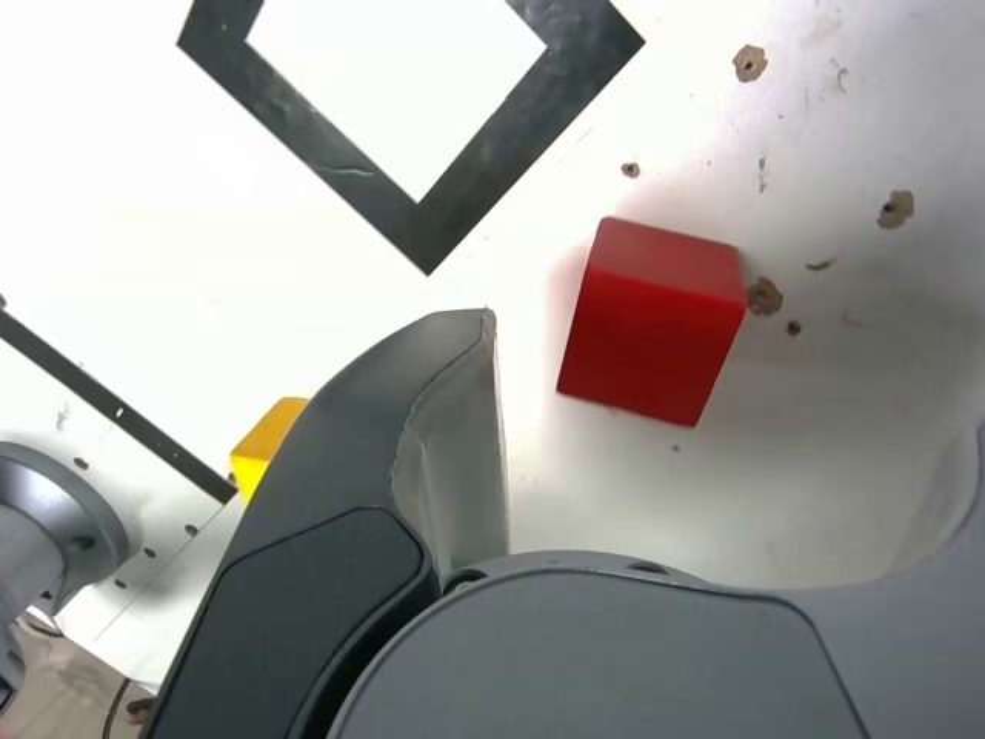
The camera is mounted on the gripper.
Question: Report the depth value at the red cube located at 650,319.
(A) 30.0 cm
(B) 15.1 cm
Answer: B

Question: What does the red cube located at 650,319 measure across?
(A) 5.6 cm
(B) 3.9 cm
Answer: B

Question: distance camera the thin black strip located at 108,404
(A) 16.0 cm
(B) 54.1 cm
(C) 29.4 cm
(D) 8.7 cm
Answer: C

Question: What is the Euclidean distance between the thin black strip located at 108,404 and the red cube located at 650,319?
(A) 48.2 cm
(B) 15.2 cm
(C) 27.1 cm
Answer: C

